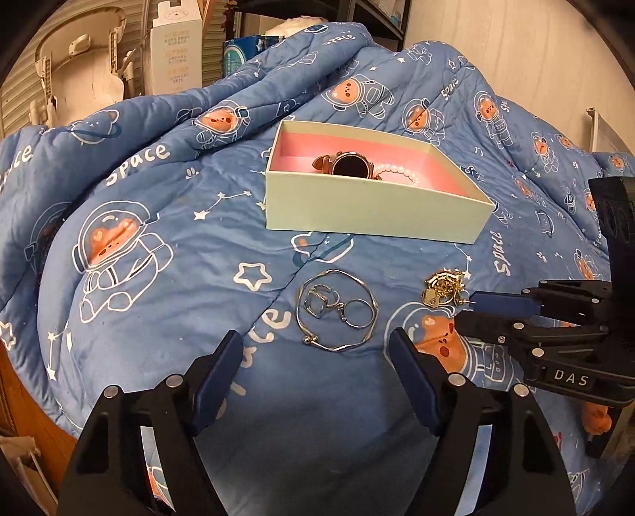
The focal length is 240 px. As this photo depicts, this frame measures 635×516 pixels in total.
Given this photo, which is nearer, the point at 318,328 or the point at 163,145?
the point at 318,328

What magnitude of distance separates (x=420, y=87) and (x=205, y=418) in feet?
1.616

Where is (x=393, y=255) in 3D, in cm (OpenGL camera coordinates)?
(5.9, 0.9, -18.0)

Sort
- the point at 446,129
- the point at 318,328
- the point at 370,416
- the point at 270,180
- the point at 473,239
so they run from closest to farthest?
the point at 370,416, the point at 318,328, the point at 270,180, the point at 473,239, the point at 446,129

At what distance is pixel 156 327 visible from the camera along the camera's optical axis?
10.6 centimetres

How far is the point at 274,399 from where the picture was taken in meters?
0.097

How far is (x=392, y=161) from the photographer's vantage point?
29.1cm

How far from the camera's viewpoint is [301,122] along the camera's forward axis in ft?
0.816

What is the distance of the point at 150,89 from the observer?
0.337m

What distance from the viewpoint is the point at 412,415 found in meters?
0.096

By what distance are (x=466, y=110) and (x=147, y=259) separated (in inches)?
22.58

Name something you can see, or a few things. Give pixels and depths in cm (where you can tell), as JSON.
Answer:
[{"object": "pearl bracelet", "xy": [397, 174]}, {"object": "blue space-print quilt", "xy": [158, 246], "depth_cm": 14.1}, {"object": "white carton", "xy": [174, 47]}, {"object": "baby seat", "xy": [79, 67]}, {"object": "pale green box", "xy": [373, 214], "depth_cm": 17.8}, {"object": "dark shelf", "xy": [317, 11]}]

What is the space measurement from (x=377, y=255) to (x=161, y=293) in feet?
0.490

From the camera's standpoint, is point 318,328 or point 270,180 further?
point 270,180

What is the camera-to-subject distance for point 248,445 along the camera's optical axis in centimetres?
7.8

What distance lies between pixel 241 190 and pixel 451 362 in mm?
214

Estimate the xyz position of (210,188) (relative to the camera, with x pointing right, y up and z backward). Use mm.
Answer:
(-98, 73, -201)

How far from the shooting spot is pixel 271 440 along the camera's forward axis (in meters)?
0.082
